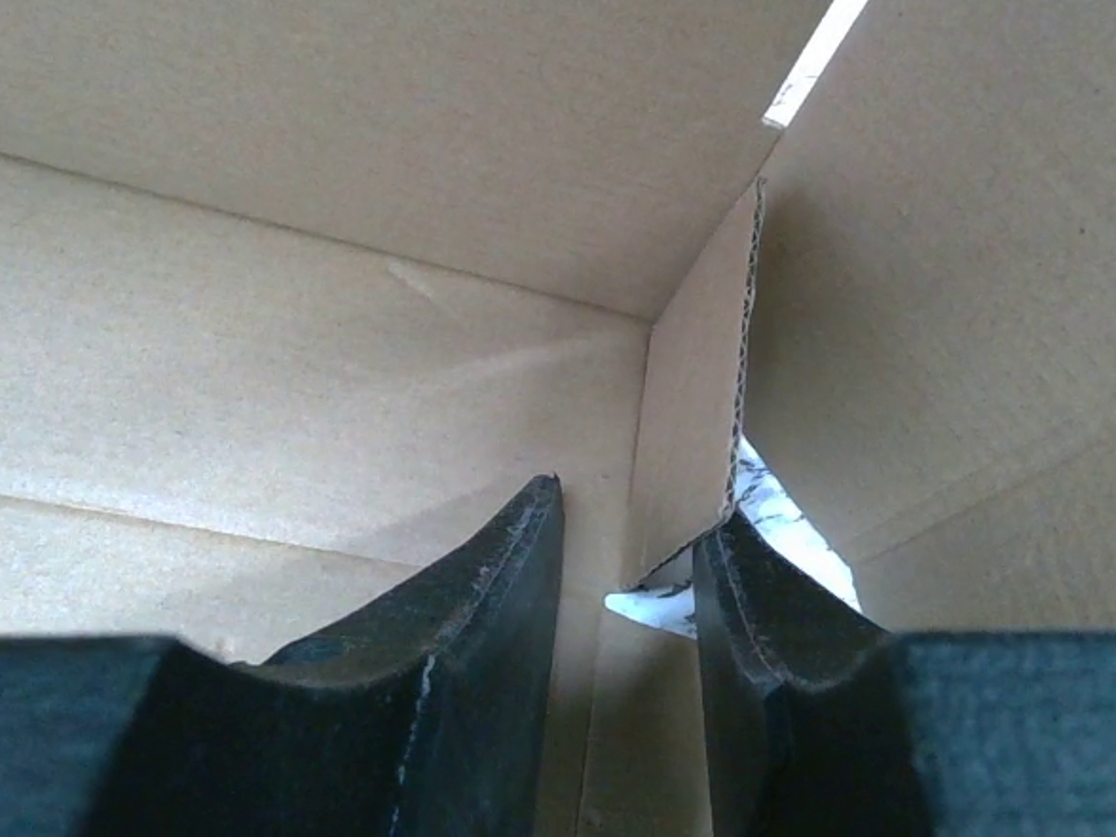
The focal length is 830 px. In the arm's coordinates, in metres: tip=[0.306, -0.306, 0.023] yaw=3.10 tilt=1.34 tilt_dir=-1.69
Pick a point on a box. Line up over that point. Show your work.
Box: at (323, 278)
Going straight down, the gripper lands at: (624, 495)
Gap right in the picture ≈ -0.058 m
Gap up in the picture ≈ 0.038 m
Picture right, in the arm's axes = (cos(yaw), sin(yaw)) = (cos(3.10), sin(3.10)) = (-0.999, 0.042)
Picture up, in the arm's axes = (-sin(yaw), cos(yaw)) = (-0.042, -0.999)
Move = gap right × picture right + gap up × picture up = -0.058 × (-0.999, 0.042) + 0.038 × (-0.042, -0.999) = (0.056, -0.040) m
Goal = tip + move = (0.306, -0.306) + (0.056, -0.040) = (0.362, -0.346) m
Distance to move = √(0.056² + (-0.040)²) = 0.069 m
Lined up already (within 0.02 m)? 0.069 ≥ 0.02, so no
